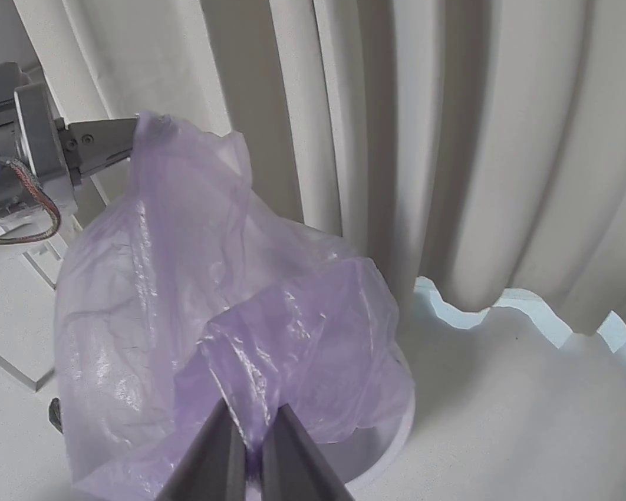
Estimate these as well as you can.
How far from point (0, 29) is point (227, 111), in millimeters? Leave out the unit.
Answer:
590
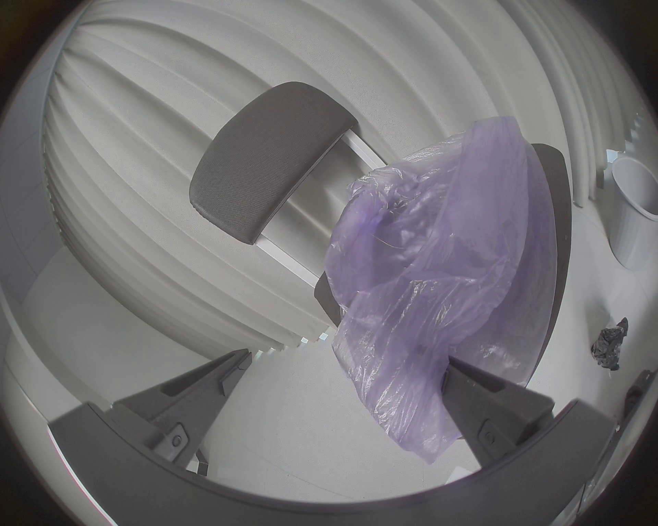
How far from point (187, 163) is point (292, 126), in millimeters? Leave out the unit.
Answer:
295
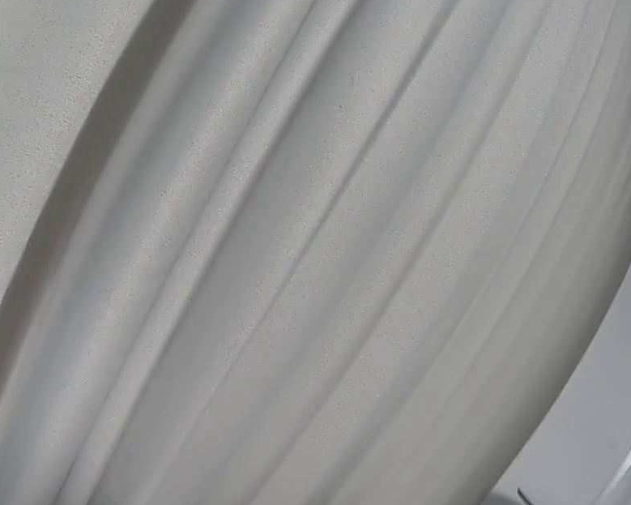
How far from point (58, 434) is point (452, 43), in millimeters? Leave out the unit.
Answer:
676
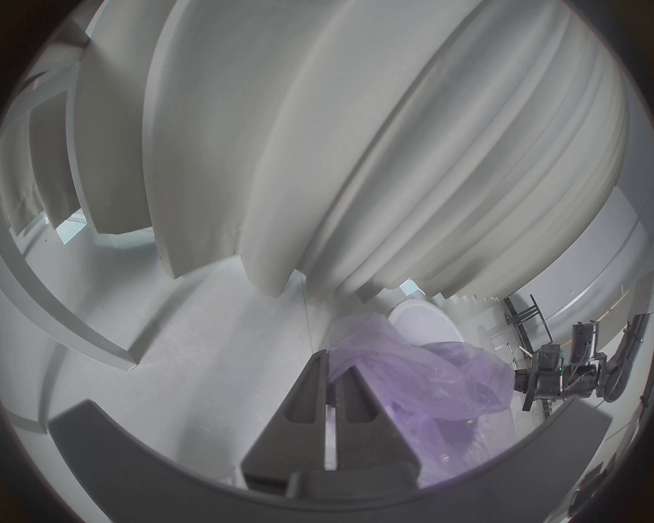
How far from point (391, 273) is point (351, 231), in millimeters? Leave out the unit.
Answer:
152
